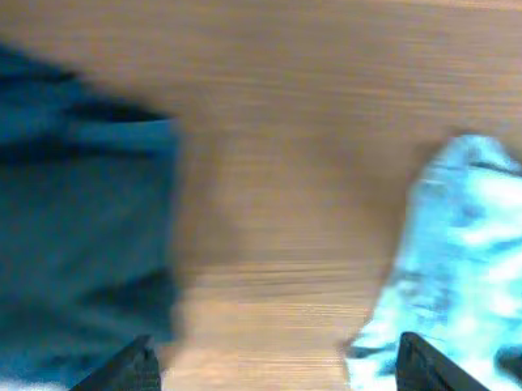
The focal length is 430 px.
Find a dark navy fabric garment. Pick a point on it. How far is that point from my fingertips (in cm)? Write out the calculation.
Where the fingertips would meet: at (277, 356), depth ~ 9.5 cm
Dark navy fabric garment: at (20, 165), depth ~ 30.3 cm
Forward = object depth - fingertip depth = 30.3 - 9.5 = 20.8 cm
Right of the fingertips ~ -18.7 cm
Down from the fingertips ~ -6.3 cm
Distance = sqrt(forward**2 + right**2 + down**2) = sqrt(20.8**2 + (-18.7)**2 + (-6.3)**2) = 28.7 cm
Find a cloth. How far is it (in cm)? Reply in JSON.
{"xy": [493, 219], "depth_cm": 39.7}
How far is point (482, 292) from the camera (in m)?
0.395
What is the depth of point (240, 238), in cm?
38.2
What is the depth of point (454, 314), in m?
0.392
